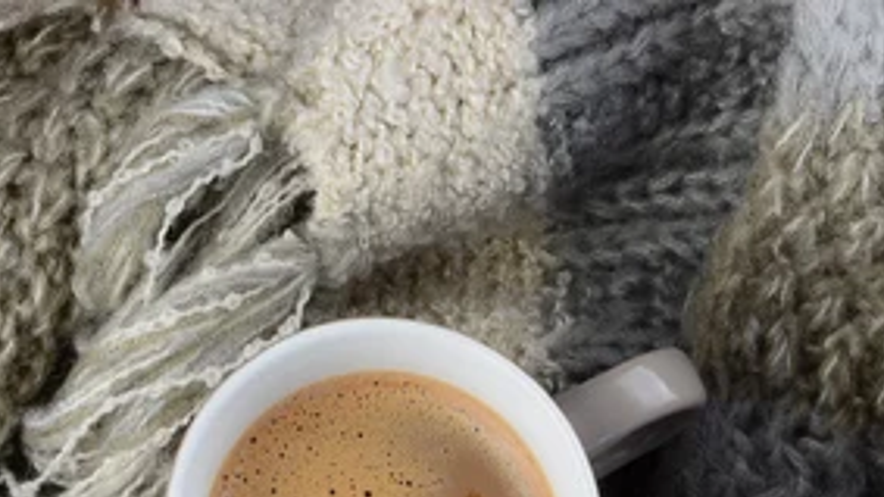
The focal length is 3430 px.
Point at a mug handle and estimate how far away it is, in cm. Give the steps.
Location: (632, 407)
Endpoints: (579, 439), (695, 370)
Apparent span = √((695 - 579)² + (439 - 370)²) = 135 px
Actual span ≈ 2.7 cm
Distance = focal length × actual span / apparent span = 3430 × 2.7 / 135 = 68.6 cm
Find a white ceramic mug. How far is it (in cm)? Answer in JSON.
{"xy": [495, 382], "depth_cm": 69.7}
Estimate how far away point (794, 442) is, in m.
0.707
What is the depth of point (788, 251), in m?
0.693
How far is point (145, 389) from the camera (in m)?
0.693
